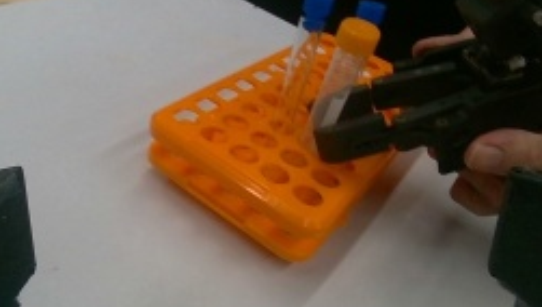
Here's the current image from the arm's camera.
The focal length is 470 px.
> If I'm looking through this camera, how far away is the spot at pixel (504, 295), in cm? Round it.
32
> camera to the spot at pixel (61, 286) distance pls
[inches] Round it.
9
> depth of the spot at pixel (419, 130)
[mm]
262
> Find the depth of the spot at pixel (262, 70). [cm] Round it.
37
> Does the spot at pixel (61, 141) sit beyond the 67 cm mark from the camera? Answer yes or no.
No.
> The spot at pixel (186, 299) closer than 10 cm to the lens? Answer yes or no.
No.
